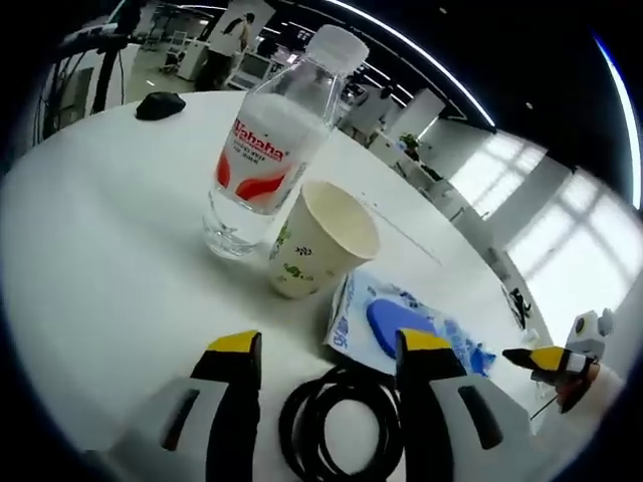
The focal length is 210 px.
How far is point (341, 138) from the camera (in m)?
0.75
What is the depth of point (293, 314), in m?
0.17
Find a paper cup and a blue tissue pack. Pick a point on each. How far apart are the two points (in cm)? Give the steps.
Paper cup: pixel (327, 238), depth ≈ 12.2 cm
Blue tissue pack: pixel (372, 308), depth ≈ 20.6 cm
Offset in the image plane ≈ 8.4 cm
Depth offset = 20.6 - 12.2 = 8.4 cm
Total distance = sqrt(offset in the image plane^2 + depth offset^2) = sqrt(8.4^2 + 8.4^2) = 11.9 cm
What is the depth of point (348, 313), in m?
0.18
